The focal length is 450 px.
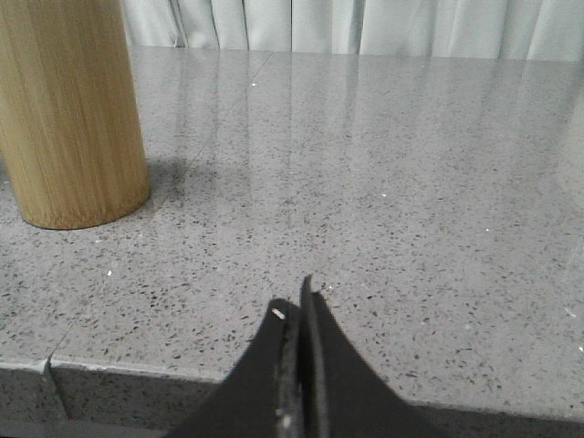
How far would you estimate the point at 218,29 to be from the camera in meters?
0.72

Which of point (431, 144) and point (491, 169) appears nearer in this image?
point (491, 169)

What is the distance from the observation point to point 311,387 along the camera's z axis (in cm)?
8.0

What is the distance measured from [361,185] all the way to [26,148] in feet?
0.69

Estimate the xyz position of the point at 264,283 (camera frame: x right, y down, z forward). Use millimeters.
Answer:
(-13, 39, 232)

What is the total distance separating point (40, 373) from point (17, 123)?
131 millimetres

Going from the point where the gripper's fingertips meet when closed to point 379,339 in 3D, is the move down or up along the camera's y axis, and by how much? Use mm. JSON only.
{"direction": "down", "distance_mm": 26}

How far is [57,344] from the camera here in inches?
7.69

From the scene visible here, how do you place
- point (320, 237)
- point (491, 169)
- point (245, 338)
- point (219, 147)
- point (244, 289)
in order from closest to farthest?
point (245, 338), point (244, 289), point (320, 237), point (491, 169), point (219, 147)

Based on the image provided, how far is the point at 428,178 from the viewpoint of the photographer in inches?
13.32

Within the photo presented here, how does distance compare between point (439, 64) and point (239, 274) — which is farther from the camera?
point (439, 64)

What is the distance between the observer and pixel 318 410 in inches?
2.70

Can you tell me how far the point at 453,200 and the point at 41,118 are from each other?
256mm

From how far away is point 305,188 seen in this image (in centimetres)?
32.3

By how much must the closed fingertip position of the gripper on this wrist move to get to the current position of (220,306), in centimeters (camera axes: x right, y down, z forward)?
(-3.6, 1.5, 10.0)

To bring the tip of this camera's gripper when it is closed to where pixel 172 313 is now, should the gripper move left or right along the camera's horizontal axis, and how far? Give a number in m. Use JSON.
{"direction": "left", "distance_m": 0.058}

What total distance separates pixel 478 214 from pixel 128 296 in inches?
8.56

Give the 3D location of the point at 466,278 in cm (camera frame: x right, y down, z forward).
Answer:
(9.3, 3.7, 23.7)

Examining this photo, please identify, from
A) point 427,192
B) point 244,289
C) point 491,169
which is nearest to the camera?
point 244,289

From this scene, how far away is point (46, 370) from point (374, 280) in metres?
0.15

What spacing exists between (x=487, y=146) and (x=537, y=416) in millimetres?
273

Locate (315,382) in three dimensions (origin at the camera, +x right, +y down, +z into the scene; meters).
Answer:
(0.004, 0.029, 0.076)

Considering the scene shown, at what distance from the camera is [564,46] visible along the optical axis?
0.68 m

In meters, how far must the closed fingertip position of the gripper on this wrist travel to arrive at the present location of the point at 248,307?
0.10

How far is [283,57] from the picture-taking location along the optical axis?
0.69m

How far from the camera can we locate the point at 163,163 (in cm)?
35.4
